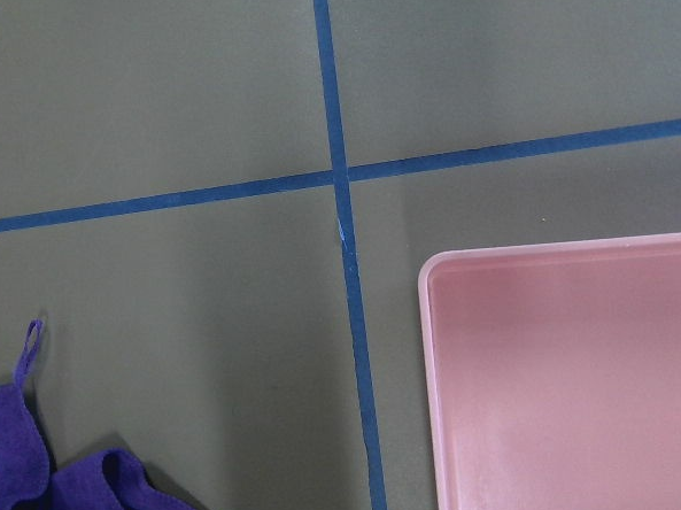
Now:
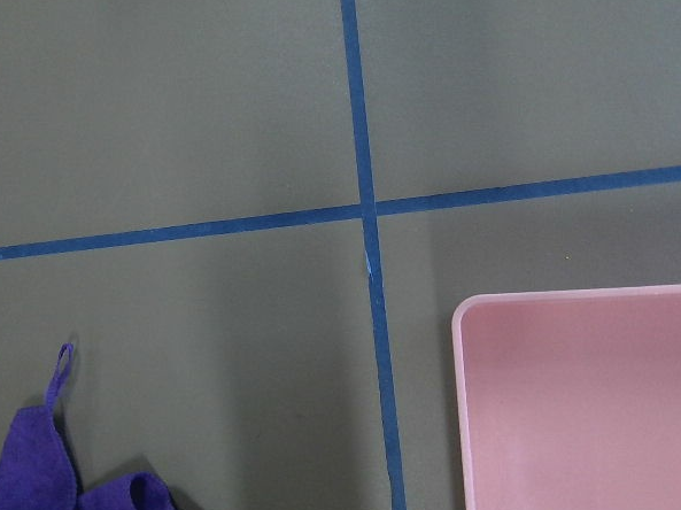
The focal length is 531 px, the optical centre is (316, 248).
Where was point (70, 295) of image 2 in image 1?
[38, 271]
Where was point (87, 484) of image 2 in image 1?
[60, 461]
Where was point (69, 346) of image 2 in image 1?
[38, 323]
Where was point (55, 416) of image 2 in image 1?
[26, 394]
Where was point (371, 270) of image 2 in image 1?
[344, 237]
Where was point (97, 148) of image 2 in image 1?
[61, 119]
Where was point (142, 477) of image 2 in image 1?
[116, 453]
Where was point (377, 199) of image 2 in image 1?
[349, 164]
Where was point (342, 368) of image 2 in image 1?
[317, 337]
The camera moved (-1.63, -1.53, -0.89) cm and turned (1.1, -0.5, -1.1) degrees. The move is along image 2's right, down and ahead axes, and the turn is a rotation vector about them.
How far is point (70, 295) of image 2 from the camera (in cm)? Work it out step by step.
In image 1: (38, 271)
Lens distortion: small
Corrected for the turn = (38, 271) rotated by (-1.1, 0.5, 1.1) degrees = (43, 276)
Shift in x = 43 − 70 = -27 px
Pixels from centre = 43 − 316 = -273 px
Depth = (focal length × move right − pixels from centre × move ahead) ÷ shift = (531 × (-1.63) − (-273) × (-0.89)) ÷ (-27) = (-865.53 − 242.97) ÷ (-27) = -1108.5 ÷ (-27) = 41.1 cm
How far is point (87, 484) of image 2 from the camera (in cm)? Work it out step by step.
In image 1: (60, 461)
Lens distortion: small
Corrected for the turn = (60, 461) rotated by (-1.1, 0.5, 1.1) degrees = (60, 467)
Shift in x = 60 − 87 = -27 px
Pixels from centre = 60 − 316 = -256 px
Depth = (focal length × move right − pixels from centre × move ahead) ÷ shift = (531 × (-1.63) − (-256) × (-0.89)) ÷ (-27) = (-865.53 − 227.84) ÷ (-27) = -1093.37 ÷ (-27) = 40.5 cm
